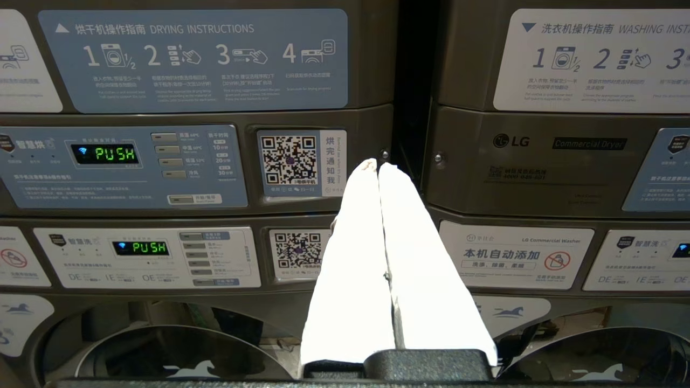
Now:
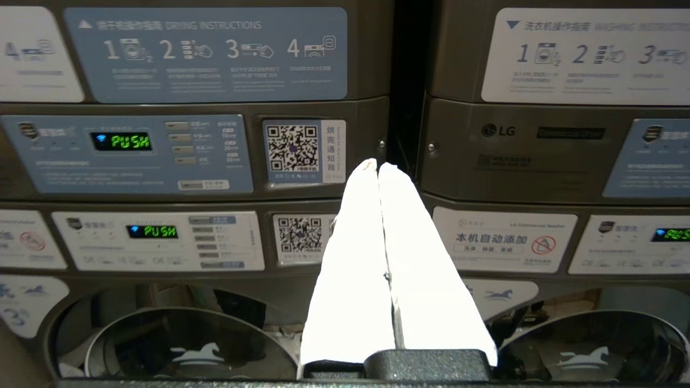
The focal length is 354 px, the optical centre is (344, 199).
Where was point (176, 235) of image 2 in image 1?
[166, 251]
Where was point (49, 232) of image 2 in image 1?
[31, 249]
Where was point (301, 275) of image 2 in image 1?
[299, 292]
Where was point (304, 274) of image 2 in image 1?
[303, 290]
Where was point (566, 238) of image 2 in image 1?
[582, 254]
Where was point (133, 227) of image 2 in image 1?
[121, 243]
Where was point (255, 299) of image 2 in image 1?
[251, 316]
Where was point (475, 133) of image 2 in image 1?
[485, 143]
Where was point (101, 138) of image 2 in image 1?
[83, 150]
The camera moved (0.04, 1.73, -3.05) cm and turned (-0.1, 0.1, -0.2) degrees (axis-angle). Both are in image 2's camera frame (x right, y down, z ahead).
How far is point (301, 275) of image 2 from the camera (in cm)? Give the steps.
Match in image 1: (299, 292)
Lens distortion: small
Without the rotation = (299, 292) rotated by (0.1, -0.1, 0.2) degrees = (298, 291)
Parallax in y = 291 − 275 = 16 px
Pixels from centre = 291 − 199 = 92 px
Depth = (focal length × move down − pixels from centre × move ahead) ÷ parallax = (354 × 1.73 − 92 × (-3.05)) ÷ 16 = (612.42 − (-280.6)) ÷ 16 = 893.02 ÷ 16 = 55.8 cm
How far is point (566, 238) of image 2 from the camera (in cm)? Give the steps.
Match in image 1: (582, 254)
Lens distortion: small
Without the rotation = (582, 254) rotated by (0.1, -0.1, 0.2) degrees = (581, 254)
Parallax in y = 254 − 238 = 16 px
Pixels from centre = 254 − 199 = 55 px
Depth = (focal length × move down − pixels from centre × move ahead) ÷ parallax = (354 × 1.73 − 55 × (-3.05)) ÷ 16 = (612.42 − (-167.75)) ÷ 16 = 780.17 ÷ 16 = 48.8 cm
